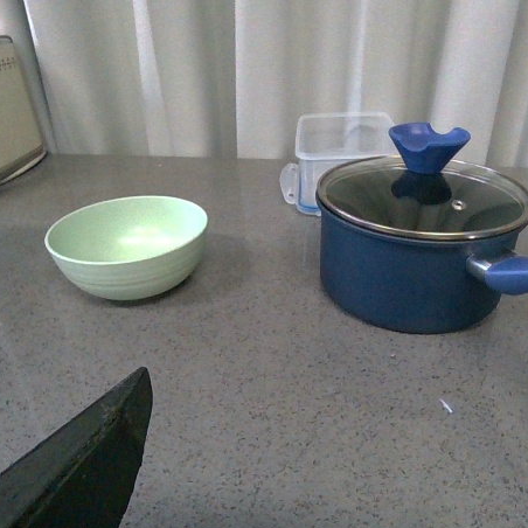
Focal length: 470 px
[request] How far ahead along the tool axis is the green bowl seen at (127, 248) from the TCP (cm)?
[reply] 33.6 cm
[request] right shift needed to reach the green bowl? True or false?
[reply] false
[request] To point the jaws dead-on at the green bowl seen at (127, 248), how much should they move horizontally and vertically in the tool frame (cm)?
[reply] left by 17.6 cm, down by 13.6 cm
